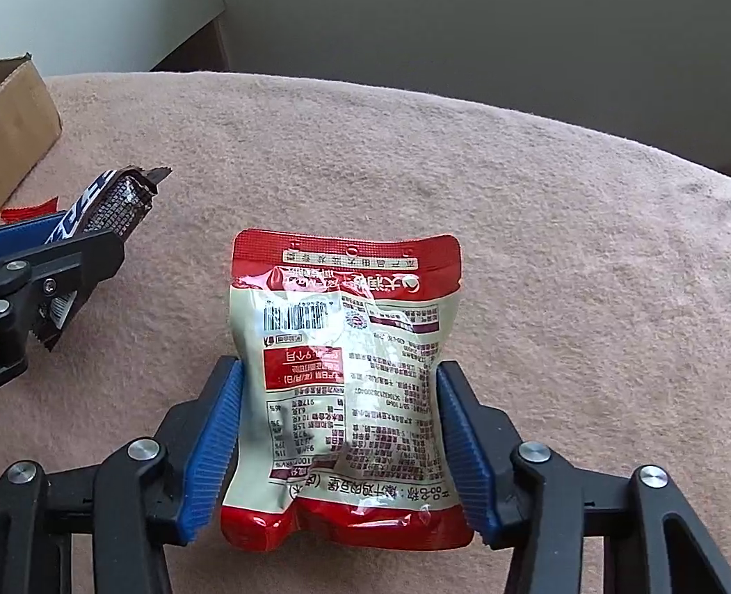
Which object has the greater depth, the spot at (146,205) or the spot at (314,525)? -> The spot at (146,205)
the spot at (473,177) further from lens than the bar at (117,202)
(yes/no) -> Yes
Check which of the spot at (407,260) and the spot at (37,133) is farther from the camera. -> The spot at (37,133)
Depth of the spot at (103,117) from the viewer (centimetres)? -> 23.0 centimeters
